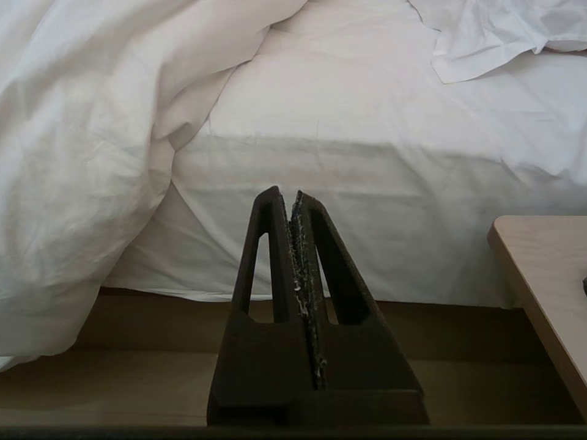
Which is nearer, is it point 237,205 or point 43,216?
point 43,216

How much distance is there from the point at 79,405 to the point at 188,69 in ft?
2.122

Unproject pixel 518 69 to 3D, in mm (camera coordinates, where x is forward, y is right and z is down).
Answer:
(439, 239, -161)

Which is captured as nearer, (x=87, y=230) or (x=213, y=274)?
(x=87, y=230)

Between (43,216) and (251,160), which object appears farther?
(251,160)

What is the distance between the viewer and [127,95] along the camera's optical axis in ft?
1.069

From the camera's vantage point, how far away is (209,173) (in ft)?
1.317

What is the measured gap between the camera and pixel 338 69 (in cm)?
45.3

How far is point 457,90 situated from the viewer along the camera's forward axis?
416mm

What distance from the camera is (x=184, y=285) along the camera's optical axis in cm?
49.6

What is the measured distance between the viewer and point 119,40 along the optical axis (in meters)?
0.334

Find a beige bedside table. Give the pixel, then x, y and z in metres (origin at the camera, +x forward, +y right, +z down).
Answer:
[547,293], at (0.319, 0.196, 0.057)

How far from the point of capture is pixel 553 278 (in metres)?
0.330

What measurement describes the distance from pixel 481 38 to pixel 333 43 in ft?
0.565

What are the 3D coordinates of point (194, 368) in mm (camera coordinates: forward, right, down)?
(740, -190, 285)

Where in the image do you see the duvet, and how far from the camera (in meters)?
(10, 183), 0.280 meters

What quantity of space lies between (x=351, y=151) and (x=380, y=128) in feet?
0.119

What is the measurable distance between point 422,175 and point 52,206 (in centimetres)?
33.2

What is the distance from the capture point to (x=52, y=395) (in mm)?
688
